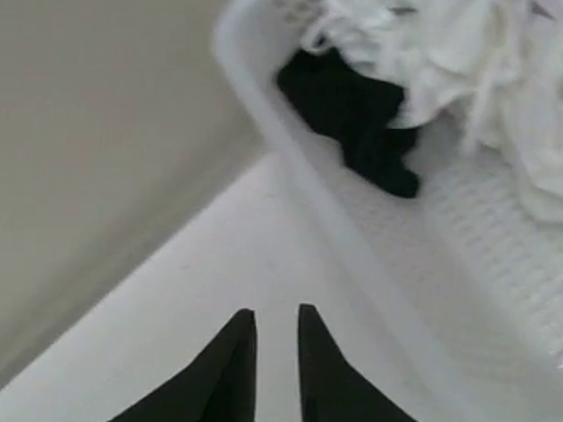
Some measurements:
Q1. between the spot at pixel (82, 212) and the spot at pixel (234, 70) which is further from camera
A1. The spot at pixel (82, 212)

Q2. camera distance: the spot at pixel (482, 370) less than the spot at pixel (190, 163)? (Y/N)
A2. Y

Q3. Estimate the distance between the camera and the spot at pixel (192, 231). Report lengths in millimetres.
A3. 532mm

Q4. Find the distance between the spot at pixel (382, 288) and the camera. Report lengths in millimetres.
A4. 311mm

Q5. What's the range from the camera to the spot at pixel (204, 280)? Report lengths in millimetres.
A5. 505mm

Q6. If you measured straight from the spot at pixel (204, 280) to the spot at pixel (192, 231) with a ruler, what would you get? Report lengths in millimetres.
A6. 47mm

